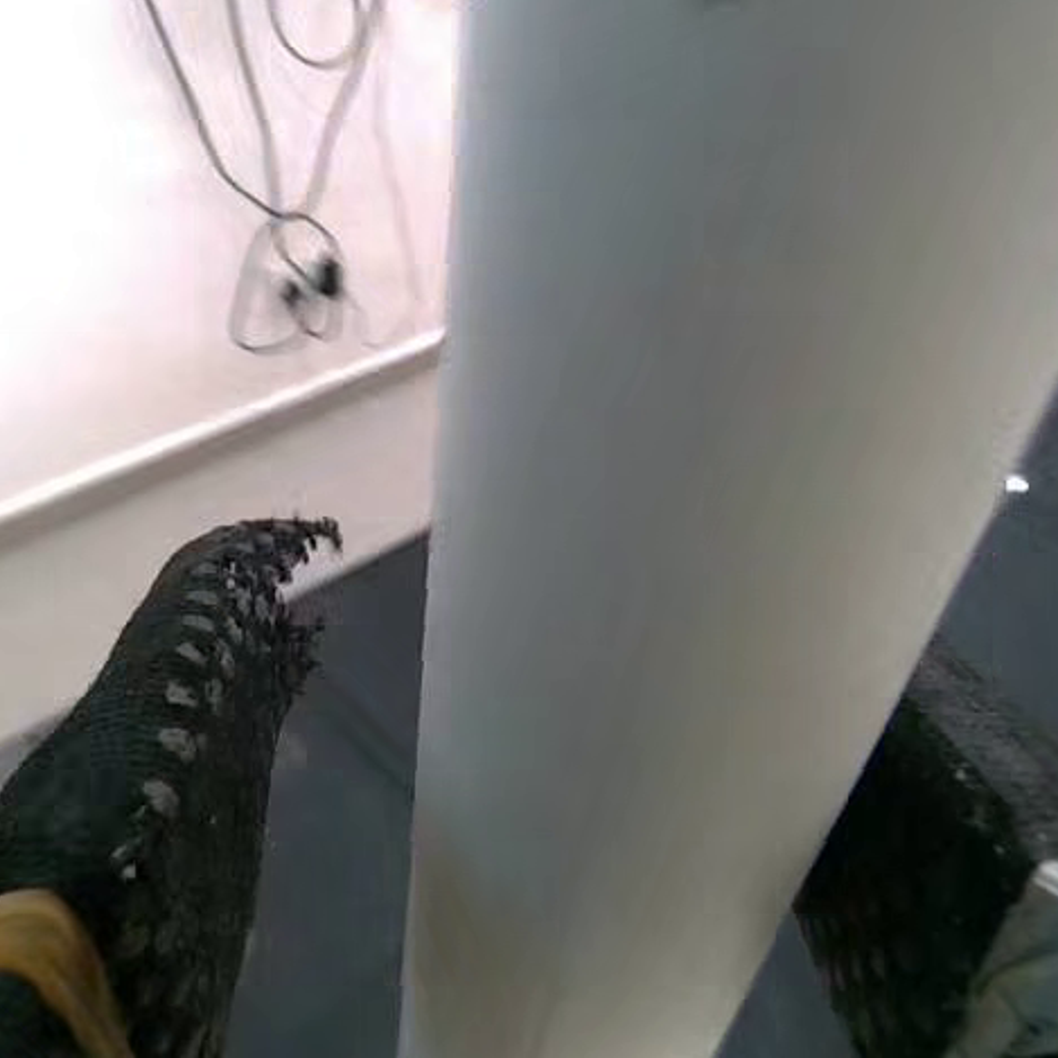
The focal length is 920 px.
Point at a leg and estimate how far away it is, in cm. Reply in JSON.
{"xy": [707, 497], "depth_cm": 5.2}
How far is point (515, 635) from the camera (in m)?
0.060
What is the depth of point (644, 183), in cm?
4.7
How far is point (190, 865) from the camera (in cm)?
6.2
